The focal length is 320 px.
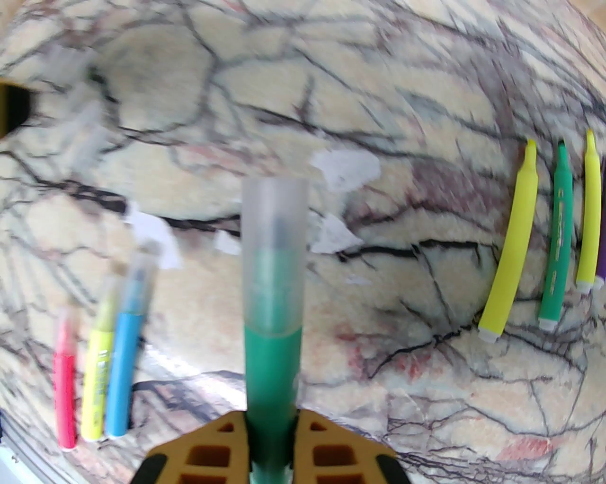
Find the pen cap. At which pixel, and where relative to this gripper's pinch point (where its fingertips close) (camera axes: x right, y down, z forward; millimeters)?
(273, 255), offset (-2, -47, -23)

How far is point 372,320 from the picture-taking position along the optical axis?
0.503ft

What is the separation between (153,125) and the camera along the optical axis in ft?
0.60

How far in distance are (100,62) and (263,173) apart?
0.18m

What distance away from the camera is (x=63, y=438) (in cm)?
17.0

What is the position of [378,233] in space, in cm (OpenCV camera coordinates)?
(5.4, -0.6, 15.5)

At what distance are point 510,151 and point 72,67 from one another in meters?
0.35

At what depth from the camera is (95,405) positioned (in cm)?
16.7

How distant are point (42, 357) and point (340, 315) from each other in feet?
0.75

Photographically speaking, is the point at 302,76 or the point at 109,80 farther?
the point at 109,80

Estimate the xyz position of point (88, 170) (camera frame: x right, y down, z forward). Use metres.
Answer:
(-0.129, -0.052, 0.190)

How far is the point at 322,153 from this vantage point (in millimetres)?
163

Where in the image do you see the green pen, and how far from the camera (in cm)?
(273, 374), 7.2 cm

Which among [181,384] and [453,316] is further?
[181,384]

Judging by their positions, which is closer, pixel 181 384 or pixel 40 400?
pixel 181 384

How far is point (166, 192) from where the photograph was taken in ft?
0.58

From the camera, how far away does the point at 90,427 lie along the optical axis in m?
0.17

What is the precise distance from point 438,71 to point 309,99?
0.285 ft

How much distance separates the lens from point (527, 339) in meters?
0.13
